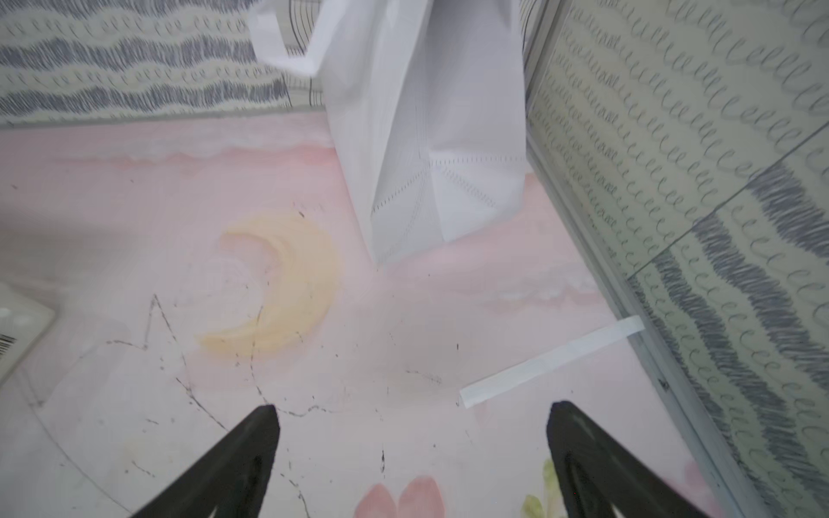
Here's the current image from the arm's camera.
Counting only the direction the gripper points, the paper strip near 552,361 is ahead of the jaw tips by 13.8 centimeters.
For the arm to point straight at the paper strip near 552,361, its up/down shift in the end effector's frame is 11.6 centimeters down.
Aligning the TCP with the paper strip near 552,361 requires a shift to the right.
